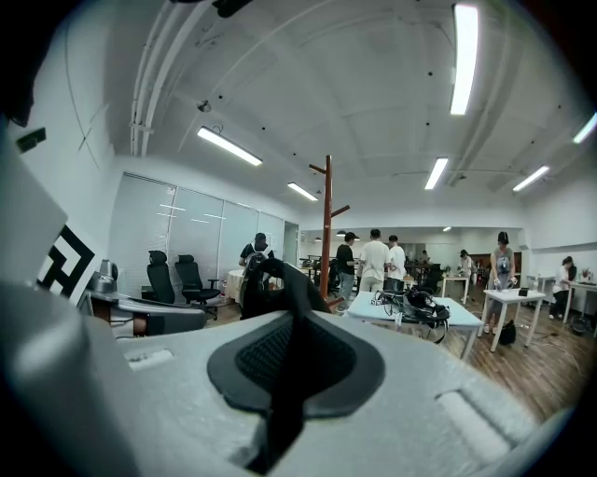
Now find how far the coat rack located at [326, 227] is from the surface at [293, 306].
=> approx. 0.50 meters
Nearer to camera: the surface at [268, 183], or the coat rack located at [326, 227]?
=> the coat rack located at [326, 227]
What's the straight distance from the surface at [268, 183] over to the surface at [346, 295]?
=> approx. 3.81 meters
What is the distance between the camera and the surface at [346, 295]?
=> approx. 2.74 meters
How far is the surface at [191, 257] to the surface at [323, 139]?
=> approx. 3.71 meters
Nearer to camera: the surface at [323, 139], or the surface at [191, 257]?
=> the surface at [191, 257]
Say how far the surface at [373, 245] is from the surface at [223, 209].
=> approx. 3.25 meters
